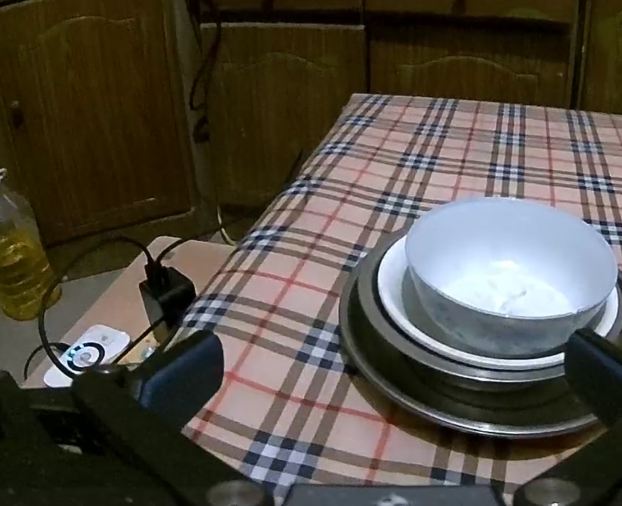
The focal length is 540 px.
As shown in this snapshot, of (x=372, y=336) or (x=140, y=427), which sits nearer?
(x=140, y=427)

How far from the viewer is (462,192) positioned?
506 mm

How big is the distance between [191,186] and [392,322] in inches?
37.27

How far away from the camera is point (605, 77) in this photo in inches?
29.70

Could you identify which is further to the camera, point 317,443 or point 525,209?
point 525,209

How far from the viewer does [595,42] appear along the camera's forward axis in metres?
0.73

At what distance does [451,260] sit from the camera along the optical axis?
1.106 feet

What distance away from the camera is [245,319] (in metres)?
0.36

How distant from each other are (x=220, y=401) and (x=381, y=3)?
0.75m

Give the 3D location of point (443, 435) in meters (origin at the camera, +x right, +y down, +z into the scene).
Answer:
(0.070, 0.101, 0.277)

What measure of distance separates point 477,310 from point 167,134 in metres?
0.96

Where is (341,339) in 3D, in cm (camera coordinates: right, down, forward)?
(1.7, 5.1, 31.7)

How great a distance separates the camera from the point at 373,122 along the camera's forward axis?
0.67m

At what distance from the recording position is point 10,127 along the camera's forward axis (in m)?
0.95

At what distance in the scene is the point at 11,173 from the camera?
0.99 m

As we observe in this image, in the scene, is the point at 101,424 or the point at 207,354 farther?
the point at 207,354

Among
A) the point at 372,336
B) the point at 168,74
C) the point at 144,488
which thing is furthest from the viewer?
the point at 168,74

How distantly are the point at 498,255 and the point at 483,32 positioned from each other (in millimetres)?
611

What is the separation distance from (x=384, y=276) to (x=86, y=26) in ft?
2.89

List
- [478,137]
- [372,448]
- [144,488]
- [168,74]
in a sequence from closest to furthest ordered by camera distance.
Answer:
[144,488], [372,448], [478,137], [168,74]

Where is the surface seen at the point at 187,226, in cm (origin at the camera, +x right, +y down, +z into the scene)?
(-28.3, -5.7, 120.4)

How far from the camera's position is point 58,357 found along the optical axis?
50.7 cm

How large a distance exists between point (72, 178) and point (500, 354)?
1011 millimetres
